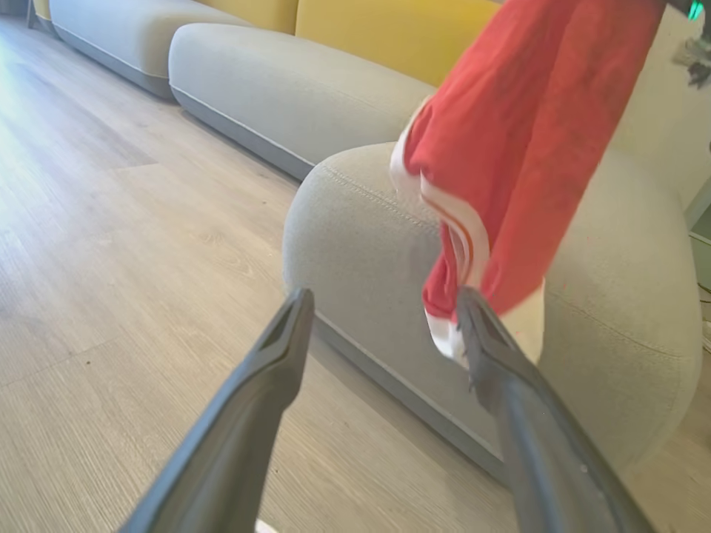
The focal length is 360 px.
Q: Is point (x=498, y=280) in excess of 200 millimeters from the lens?
A: yes
Q: Compare the depth of point (x=489, y=249) and point (x=603, y=203). Which is farther?
A: point (x=603, y=203)
Q: Which one is closer up, point (x=129, y=470) or point (x=300, y=22)?
A: point (x=129, y=470)
Q: Not the pixel distance, the real one: how far is point (x=489, y=249) from point (x=129, y=470)? In mm, please.
A: 520
Q: Which is further off, point (x=624, y=444) or point (x=513, y=292)?
A: point (x=624, y=444)
Q: Give me the direct distance from point (x=498, y=280) to point (x=603, y=203). In mm, please.
A: 388
Q: What distance is there between point (x=624, y=444) and point (x=513, y=292)? In mm, please.
A: 252
